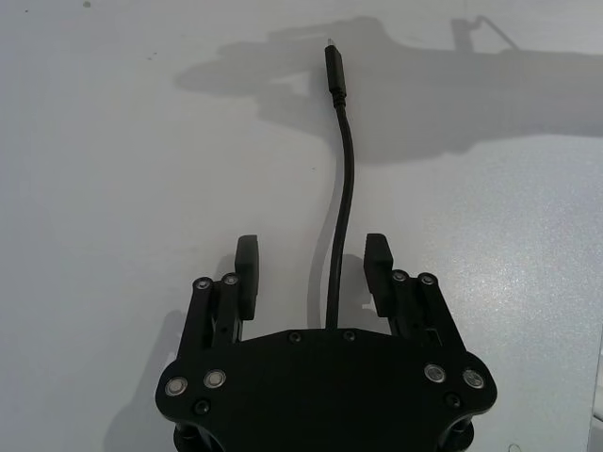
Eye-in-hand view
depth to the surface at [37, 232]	0.192 m
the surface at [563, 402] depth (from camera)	0.155 m
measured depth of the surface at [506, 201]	0.188 m
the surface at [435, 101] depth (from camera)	0.210 m
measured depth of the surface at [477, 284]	0.174 m
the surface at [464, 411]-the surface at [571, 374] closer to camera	The surface at [464, 411]
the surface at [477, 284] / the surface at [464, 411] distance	0.098 m
